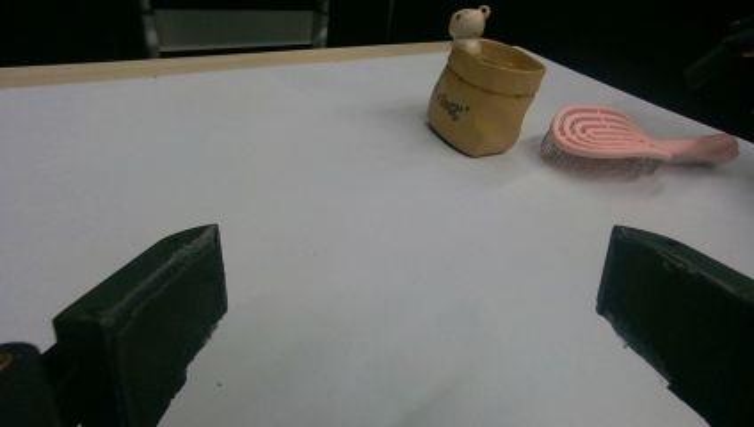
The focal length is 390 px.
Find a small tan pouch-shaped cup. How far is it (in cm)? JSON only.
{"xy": [488, 84], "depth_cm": 29.1}
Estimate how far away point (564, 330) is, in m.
0.205
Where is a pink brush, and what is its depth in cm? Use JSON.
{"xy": [594, 143], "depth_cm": 33.4}
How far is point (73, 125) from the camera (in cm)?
26.6
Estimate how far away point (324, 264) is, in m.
0.211
